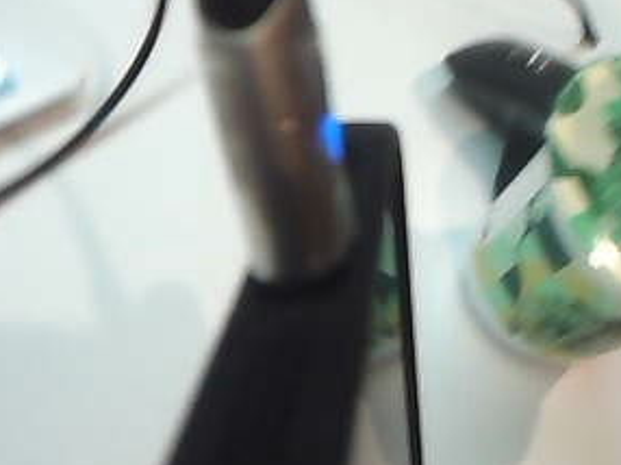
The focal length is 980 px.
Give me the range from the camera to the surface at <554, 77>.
37.6 centimetres
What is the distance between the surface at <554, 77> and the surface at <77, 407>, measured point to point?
21.5 centimetres
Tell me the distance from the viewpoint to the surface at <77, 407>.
27.1 centimetres
